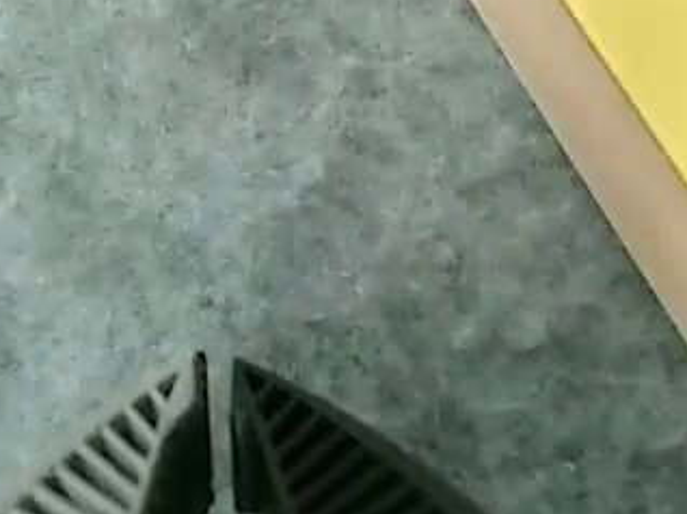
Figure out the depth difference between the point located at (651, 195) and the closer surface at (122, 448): approximately 1.7 inches
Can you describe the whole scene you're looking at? I see a mottled grey-green surface with my two dark, ribbed gripper fingers pointing into view from the bottom edge. In the upper right corner there is a tan strip running diagonally, with a bright yellow area beyond it. Nothing is held between the fingertips.
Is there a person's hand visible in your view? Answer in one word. No
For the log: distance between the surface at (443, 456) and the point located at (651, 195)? approximately 1.9 inches
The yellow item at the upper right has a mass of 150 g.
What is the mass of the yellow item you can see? 150 g
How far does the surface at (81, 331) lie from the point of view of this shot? approximately 6.0 inches
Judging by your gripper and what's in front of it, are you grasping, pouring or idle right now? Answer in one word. Idle
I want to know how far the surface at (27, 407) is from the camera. approximately 5.9 inches
